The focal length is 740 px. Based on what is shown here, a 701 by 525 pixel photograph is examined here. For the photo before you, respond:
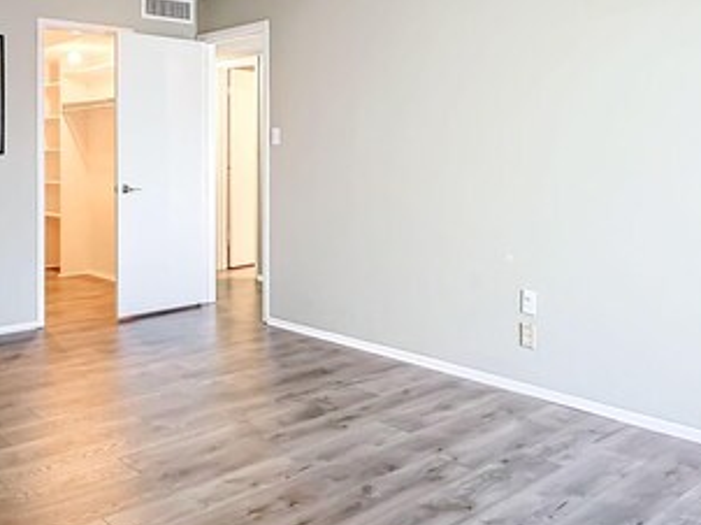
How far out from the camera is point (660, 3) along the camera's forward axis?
3192mm

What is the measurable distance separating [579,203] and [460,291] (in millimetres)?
857

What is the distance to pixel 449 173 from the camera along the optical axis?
411cm

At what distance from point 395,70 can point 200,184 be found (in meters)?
2.08

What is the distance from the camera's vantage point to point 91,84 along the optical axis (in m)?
6.93

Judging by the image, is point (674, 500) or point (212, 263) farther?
point (212, 263)

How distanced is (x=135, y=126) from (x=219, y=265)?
8.13ft

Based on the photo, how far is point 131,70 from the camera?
16.9ft

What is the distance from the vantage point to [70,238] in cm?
712

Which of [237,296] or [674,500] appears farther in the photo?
[237,296]

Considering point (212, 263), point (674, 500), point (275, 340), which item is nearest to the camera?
point (674, 500)

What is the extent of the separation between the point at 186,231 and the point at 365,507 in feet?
11.1

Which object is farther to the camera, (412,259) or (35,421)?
(412,259)

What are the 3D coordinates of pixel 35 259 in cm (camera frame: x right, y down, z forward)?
(-218, -3, 499)

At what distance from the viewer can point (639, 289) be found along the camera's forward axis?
3461mm

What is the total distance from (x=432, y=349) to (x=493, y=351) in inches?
15.9

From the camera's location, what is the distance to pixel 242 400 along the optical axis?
372 centimetres

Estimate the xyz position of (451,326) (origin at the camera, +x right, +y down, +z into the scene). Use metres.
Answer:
(0.54, 0.33, 4.23)

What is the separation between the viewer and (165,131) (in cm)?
541

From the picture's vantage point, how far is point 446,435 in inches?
133

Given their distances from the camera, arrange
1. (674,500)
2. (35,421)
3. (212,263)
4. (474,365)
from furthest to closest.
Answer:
(212,263) → (474,365) → (35,421) → (674,500)

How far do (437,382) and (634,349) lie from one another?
103cm

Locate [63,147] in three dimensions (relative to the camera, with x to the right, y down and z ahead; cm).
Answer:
(-287, -115, 706)
